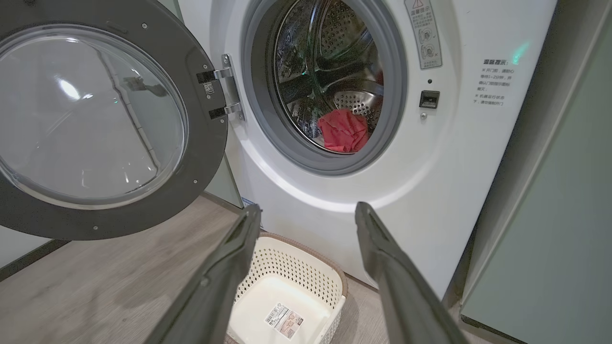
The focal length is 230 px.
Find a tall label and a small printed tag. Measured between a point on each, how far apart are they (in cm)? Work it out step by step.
Tall label: pixel (423, 31), depth ≈ 26.5 cm
Small printed tag: pixel (209, 88), depth ≈ 47.2 cm
Gap across the image ≈ 33.3 cm
Depth gap = 47.2 - 26.5 = 20.7 cm
Distance = sqrt(gap across the image^2 + depth gap^2) = sqrt(33.3^2 + 20.7^2) = 39.2 cm
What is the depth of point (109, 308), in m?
0.634
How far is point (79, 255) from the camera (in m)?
0.844
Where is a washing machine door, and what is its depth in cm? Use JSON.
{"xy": [201, 143], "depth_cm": 49.9}
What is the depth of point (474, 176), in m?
0.298
